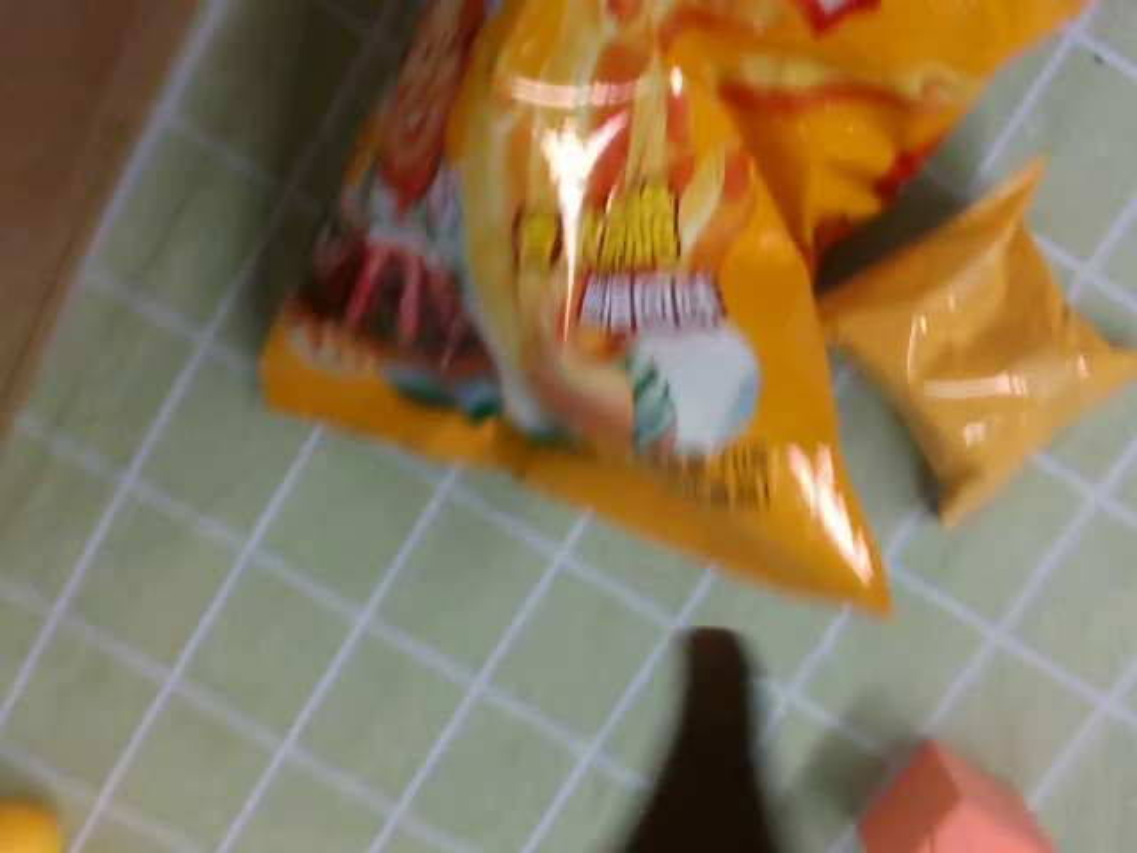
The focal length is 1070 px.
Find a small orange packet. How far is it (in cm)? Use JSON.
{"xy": [969, 366], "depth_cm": 26.1}
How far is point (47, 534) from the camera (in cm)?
31.9
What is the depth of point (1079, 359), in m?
0.262
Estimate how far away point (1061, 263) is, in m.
0.283
